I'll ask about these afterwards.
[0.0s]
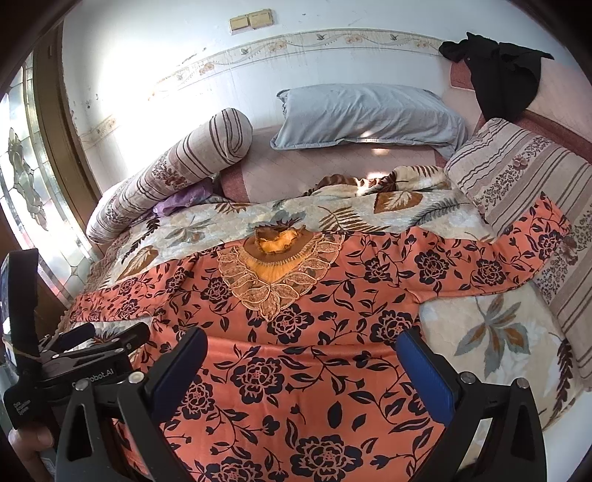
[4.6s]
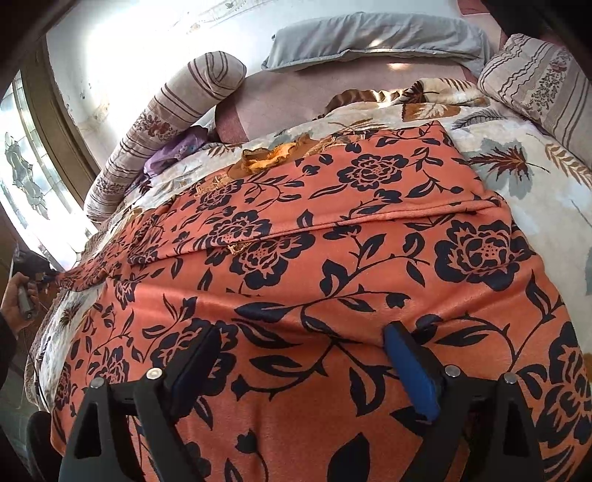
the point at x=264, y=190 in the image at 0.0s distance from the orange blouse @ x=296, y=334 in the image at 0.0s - 49.1 centimeters
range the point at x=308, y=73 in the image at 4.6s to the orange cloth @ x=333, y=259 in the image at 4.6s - 51.8 centimeters
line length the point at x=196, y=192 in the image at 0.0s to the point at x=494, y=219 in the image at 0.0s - 85.0 centimeters
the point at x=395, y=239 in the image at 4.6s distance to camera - 14.9 centimeters
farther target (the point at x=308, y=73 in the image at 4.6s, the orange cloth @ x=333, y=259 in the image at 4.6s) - the point at x=308, y=73 in the image at 4.6s
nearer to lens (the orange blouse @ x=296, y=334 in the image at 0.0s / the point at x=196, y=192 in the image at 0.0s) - the orange blouse @ x=296, y=334 in the image at 0.0s
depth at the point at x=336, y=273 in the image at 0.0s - 41.1 centimeters
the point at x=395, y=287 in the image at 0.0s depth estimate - 35.4 centimeters
